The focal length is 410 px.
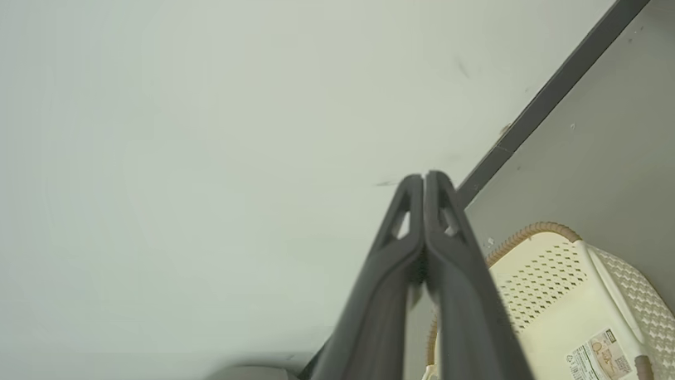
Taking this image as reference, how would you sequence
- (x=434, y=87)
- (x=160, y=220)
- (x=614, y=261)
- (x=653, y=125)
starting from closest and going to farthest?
(x=614, y=261)
(x=653, y=125)
(x=434, y=87)
(x=160, y=220)

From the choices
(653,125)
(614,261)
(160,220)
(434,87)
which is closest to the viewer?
(614,261)

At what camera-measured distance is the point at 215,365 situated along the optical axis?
1179mm

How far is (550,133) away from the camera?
23.28 inches

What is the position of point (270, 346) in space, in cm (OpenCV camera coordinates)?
(-16.7, 40.5, 111.8)

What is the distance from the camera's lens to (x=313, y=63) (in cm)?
53.6

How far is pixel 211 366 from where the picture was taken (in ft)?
3.887

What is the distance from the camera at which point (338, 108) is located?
589mm

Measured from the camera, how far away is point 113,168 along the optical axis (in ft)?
2.133

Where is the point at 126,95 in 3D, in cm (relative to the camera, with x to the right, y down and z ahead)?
(-26.5, -12.0, 55.9)

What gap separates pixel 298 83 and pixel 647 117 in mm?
447

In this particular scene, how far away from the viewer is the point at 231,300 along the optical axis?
946 millimetres

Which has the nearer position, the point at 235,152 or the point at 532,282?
the point at 532,282

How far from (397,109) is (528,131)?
22.6 cm

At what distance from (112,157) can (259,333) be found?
603 millimetres

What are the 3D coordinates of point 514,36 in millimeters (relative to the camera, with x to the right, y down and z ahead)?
(237, -206, 513)

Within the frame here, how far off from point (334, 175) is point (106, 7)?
37.1 cm

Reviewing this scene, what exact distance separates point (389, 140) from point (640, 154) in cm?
34.7

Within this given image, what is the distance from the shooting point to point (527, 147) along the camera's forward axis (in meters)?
0.632

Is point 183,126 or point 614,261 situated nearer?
point 614,261

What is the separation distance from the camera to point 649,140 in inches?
17.19

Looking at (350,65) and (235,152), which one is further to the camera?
(235,152)

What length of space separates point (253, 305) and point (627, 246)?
2.523 feet
